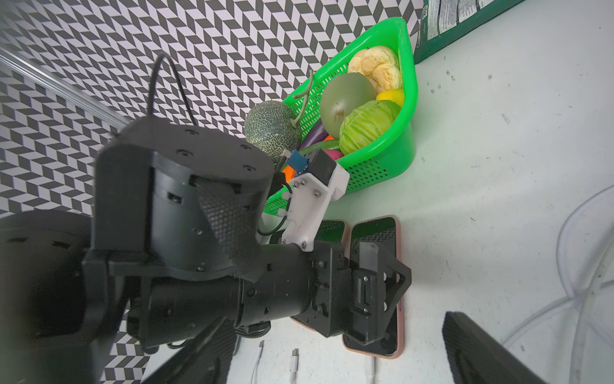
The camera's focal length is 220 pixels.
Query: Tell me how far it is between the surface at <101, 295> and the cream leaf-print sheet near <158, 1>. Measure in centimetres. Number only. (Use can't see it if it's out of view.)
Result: can't see it
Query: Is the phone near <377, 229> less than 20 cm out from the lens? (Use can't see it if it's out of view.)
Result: No
